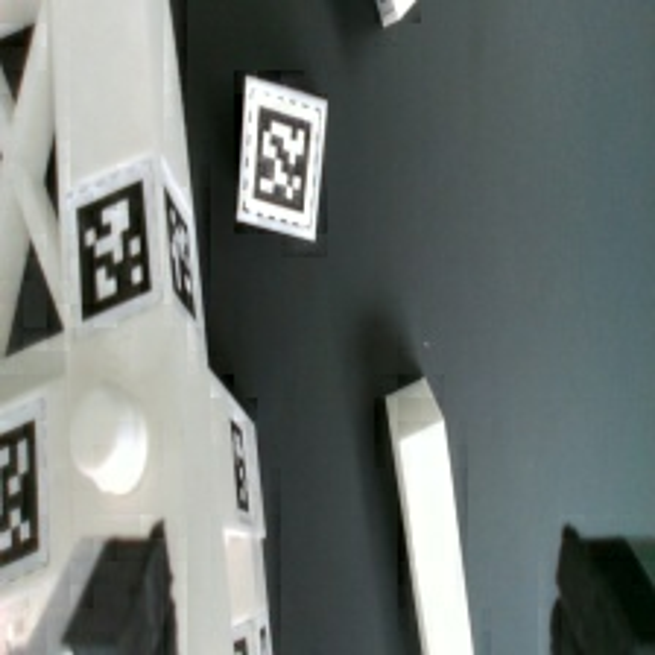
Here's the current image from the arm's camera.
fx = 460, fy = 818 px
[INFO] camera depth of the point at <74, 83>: 141 mm
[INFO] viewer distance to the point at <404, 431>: 201 mm
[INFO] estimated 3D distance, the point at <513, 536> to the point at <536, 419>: 38 mm
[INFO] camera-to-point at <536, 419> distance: 235 mm
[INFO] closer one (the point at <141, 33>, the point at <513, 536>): the point at <141, 33>
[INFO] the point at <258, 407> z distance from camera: 222 mm
